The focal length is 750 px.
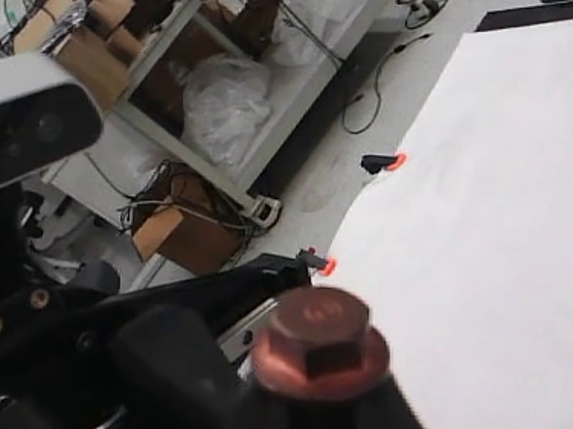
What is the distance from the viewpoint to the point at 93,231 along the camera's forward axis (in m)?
2.905

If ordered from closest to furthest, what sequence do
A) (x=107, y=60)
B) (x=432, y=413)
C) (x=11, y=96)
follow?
(x=11, y=96) < (x=432, y=413) < (x=107, y=60)

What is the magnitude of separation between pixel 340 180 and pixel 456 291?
5.099 ft

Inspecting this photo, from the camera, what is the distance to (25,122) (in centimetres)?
16.9

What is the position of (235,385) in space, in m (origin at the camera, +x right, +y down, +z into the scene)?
(-0.009, 0.031, 0.135)

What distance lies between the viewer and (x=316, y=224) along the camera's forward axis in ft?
6.777

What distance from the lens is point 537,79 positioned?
25.07 inches

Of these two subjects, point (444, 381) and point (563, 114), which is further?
point (563, 114)

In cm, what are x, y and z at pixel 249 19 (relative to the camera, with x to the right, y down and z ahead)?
(-12.1, -63.7, 243.1)

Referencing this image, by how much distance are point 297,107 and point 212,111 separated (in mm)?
279

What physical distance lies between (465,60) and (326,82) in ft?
5.133

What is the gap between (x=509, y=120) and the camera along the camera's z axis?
2.075ft

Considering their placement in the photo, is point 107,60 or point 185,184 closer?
point 107,60

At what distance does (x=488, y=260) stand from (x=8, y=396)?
0.461 metres

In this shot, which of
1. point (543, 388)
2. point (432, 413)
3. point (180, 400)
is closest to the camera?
point (180, 400)

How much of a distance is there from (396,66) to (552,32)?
5.267 ft

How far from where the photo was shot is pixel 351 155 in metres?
2.142

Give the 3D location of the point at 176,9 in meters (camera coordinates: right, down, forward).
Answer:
(-0.304, -0.565, 2.070)

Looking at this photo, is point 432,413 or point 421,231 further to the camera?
point 421,231

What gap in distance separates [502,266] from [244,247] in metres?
1.822

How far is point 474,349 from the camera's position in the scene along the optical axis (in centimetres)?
51.6

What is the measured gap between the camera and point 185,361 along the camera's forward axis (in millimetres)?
137

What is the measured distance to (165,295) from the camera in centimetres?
15.2
